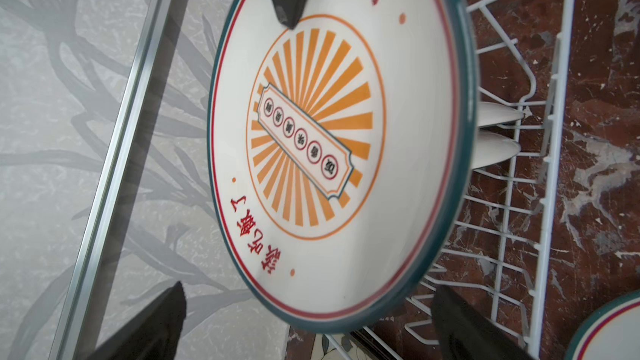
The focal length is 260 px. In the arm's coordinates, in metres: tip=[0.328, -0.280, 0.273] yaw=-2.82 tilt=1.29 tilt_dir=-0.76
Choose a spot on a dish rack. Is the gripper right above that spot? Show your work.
Dish rack: at (506, 263)
Spot straight below the gripper: (357, 303)
Gap right in the image ~ -0.033 m, after correcting for the viewing angle (in raw pixels, the point is right of the landing spot)
Gap up in the image ~ 0.038 m
Image right, in the arm's axes = (cos(yaw), sin(yaw)) = (cos(-2.82), sin(-2.82)) = (-0.949, -0.316)
Image up, in the arm's axes = (-sin(yaw), cos(yaw)) = (0.316, -0.949)
Move = gap right * image right + gap up * image up = -0.033 * (-0.949, -0.316) + 0.038 * (0.316, -0.949) = (0.043, -0.026) m
Target = tip + move = (0.328, -0.280) + (0.043, -0.026) = (0.371, -0.306) m
Length of the move = sqrt(0.043**2 + (-0.026)**2) = 0.050 m
Lined up (within 0.02 m)? 0.050 >= 0.02, so no
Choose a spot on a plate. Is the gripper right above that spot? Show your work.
Plate: at (343, 105)
Spot straight below the gripper: (357, 303)
Gap right in the image ~ 0.018 m, after correcting for the viewing angle (in raw pixels, the point is left of the landing spot)
Gap up in the image ~ 0.080 m
Image right, in the arm's axes = (cos(yaw), sin(yaw)) = (cos(-2.82), sin(-2.82)) = (-0.949, -0.316)
Image up, in the arm's axes = (-sin(yaw), cos(yaw)) = (0.316, -0.949)
Move = gap right * image right + gap up * image up = 0.018 * (-0.949, -0.316) + 0.080 * (0.316, -0.949) = (0.008, -0.082) m
Target = tip + move = (0.328, -0.280) + (0.008, -0.082) = (0.336, -0.362) m
Length of the move = sqrt(0.008**2 + (-0.082)**2) = 0.082 m
Lined up (within 0.02 m)? 0.082 >= 0.02, so no
